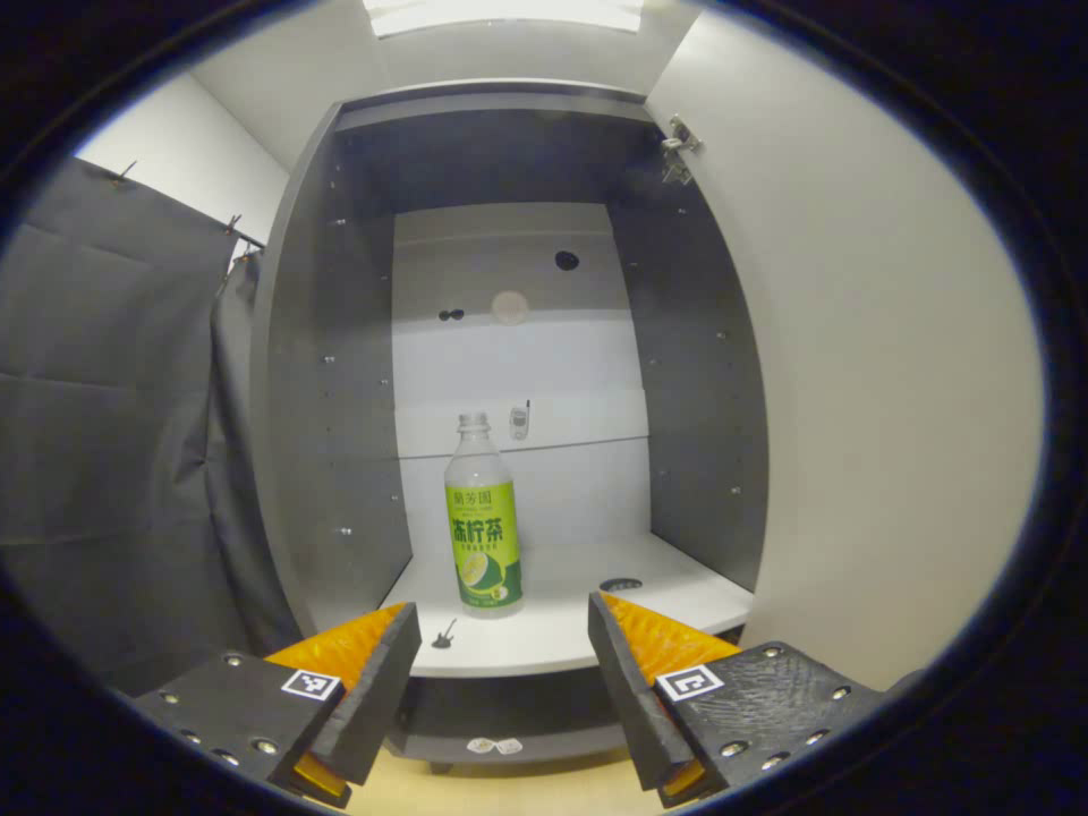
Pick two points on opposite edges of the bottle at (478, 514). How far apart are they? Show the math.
Real size ~ 6.1 cm
Edges: (448, 518), (515, 511)
Apparent size = sqrt((515 - 448)**2 + (518 - 511)**2) = 67 px
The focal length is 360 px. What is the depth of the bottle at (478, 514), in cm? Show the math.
Distance = focal length * real size / apparent size = 360 * 6.1 / 67 = 32.8 cm
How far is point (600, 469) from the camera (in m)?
0.512
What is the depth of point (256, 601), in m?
0.710
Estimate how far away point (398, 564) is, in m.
0.426
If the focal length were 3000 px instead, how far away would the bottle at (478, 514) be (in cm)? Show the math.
Distance = focal length * real size / apparent size = 3000 * 6.1 / 67 = 273.1 cm
